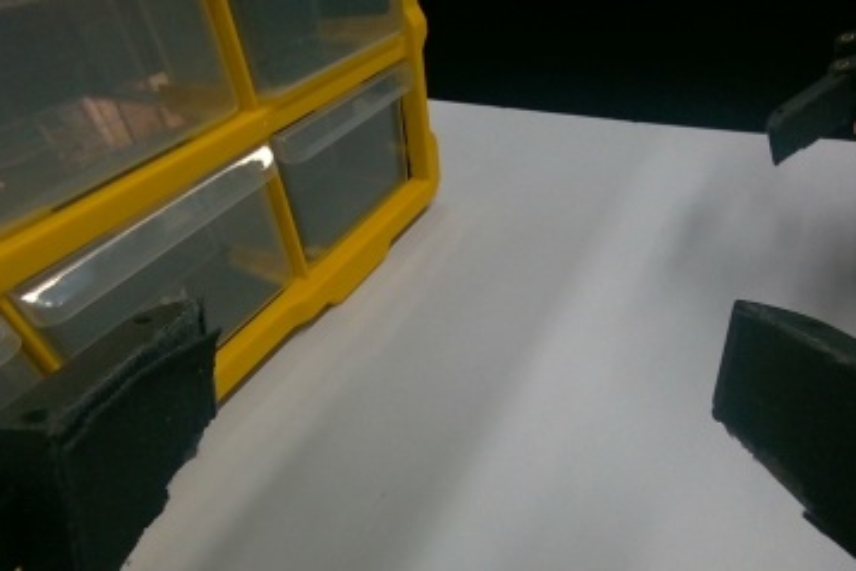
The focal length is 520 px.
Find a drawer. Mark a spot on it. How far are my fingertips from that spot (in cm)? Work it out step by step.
Where the fingertips would meet: pixel (461, 317), depth ≈ 11.4 cm
Drawer: pixel (200, 253), depth ≈ 23.2 cm
Forward = object depth - fingertip depth = 23.2 - 11.4 = 11.8 cm
Right of the fingertips ≈ -10.6 cm
Down from the fingertips ≈ -2.1 cm
Straight-line distance = √(forward² + right² + down²) = √(11.8² + (-10.6)² + (-2.1)²) = 16.0 cm
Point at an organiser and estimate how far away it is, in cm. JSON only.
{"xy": [68, 85], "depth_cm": 17.0}
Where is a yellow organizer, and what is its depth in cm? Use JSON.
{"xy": [171, 145], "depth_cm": 20.4}
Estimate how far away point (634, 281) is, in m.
0.30
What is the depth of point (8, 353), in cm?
16.3
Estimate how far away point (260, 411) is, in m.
0.25
